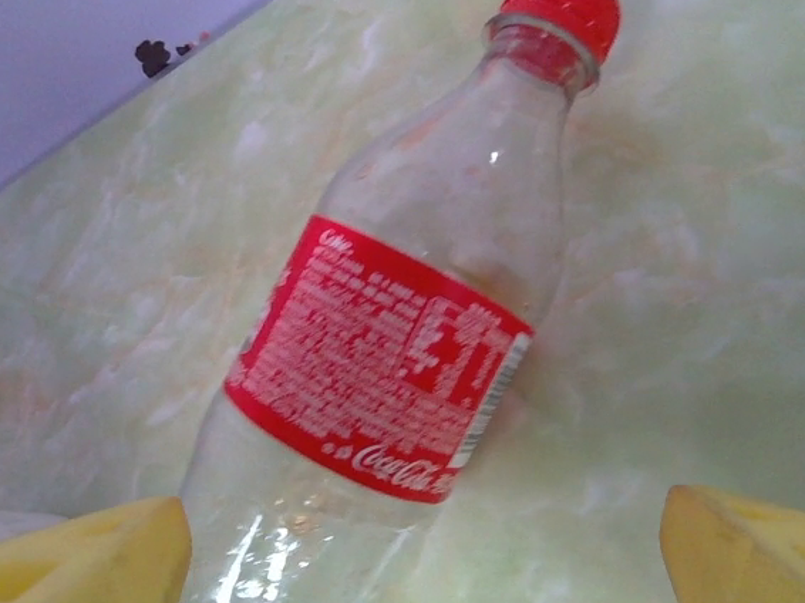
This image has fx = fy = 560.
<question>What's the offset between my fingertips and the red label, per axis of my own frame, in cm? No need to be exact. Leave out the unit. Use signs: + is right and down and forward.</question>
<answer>-1, -1, 3</answer>
